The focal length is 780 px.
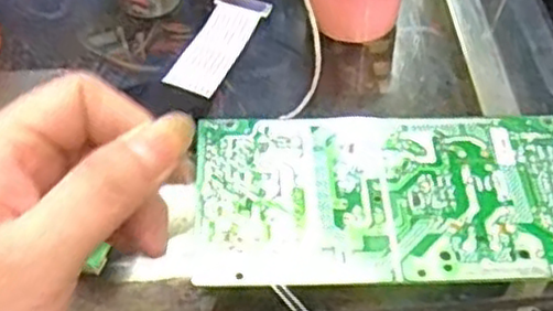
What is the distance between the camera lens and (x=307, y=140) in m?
0.441

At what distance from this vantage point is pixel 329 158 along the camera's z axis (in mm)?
434

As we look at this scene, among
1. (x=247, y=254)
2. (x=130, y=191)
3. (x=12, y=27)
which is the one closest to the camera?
(x=130, y=191)

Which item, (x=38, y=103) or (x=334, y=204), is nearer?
(x=38, y=103)

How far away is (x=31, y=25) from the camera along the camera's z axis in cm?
53.7

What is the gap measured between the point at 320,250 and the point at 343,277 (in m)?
0.019

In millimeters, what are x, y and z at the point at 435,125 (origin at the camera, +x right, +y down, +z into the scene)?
(93, -18, 455)

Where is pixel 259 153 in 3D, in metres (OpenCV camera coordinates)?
(-0.010, -0.001, 0.435)

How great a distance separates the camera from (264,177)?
0.424m

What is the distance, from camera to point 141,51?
0.587 metres

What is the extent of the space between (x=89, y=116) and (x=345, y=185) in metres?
0.189

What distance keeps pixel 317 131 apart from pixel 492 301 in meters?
0.134

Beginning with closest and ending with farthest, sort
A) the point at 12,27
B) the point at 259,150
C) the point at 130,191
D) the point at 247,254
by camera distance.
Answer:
the point at 130,191 → the point at 247,254 → the point at 259,150 → the point at 12,27

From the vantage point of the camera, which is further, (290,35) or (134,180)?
(290,35)

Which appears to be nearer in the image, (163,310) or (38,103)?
(38,103)

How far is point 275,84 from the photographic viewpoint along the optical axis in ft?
1.843

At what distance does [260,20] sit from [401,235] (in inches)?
8.27

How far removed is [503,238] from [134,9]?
0.960 feet

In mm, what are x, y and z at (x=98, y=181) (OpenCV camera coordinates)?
(-54, 8, 239)

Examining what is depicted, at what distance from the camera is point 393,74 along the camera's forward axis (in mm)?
612

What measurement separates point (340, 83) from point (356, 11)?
0.085 m

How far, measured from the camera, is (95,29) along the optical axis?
1.886ft

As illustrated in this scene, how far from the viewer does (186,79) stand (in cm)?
49.4
